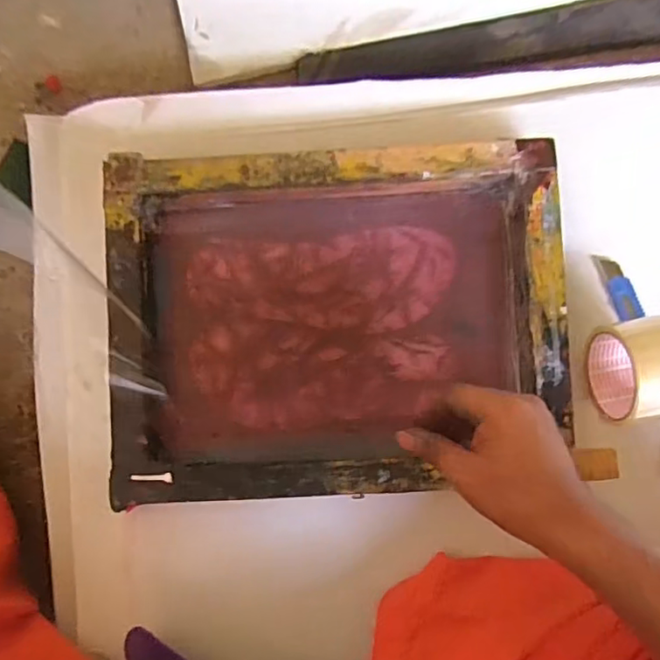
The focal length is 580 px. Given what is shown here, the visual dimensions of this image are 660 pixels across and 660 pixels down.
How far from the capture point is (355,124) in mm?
604

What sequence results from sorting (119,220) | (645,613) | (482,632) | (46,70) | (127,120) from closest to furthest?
(645,613), (482,632), (119,220), (127,120), (46,70)

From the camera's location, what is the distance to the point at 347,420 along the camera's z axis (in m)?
0.537

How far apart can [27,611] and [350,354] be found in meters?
0.370

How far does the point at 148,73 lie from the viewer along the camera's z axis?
0.688 m

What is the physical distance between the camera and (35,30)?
0.676 metres

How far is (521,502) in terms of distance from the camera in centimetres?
36.8

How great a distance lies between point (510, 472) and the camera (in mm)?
375

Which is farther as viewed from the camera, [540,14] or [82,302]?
[540,14]

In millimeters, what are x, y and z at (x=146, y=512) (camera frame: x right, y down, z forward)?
(-173, 172, 530)

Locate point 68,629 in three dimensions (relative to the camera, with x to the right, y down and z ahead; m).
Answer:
(-0.246, 0.281, 0.511)

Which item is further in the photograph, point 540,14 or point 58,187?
point 540,14

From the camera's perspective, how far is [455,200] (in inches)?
21.98

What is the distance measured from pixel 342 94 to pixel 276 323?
0.809 feet

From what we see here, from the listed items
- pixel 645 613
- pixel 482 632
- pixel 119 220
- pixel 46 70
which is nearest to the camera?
pixel 645 613

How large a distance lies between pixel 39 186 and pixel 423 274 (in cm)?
38.5

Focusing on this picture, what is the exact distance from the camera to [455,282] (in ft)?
1.845

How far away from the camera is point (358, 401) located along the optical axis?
1.775ft

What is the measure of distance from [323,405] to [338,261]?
13.4 centimetres

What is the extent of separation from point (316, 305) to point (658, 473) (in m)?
0.354

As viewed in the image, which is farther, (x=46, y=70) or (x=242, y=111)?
(x=46, y=70)

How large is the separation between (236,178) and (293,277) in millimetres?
99

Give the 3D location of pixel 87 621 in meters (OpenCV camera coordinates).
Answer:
(-0.223, 0.268, 0.502)
